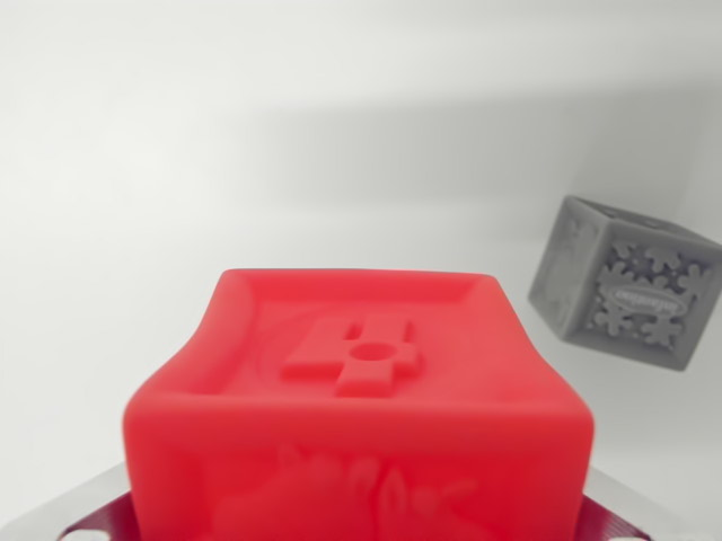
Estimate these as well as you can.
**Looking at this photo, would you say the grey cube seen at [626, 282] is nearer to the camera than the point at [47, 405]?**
Yes

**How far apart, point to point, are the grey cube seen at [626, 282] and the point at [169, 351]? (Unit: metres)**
0.224

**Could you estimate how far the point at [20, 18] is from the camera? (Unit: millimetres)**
256

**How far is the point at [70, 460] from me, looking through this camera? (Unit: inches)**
12.7

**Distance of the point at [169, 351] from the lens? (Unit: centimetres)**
30.3

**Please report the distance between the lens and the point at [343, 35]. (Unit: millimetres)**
258

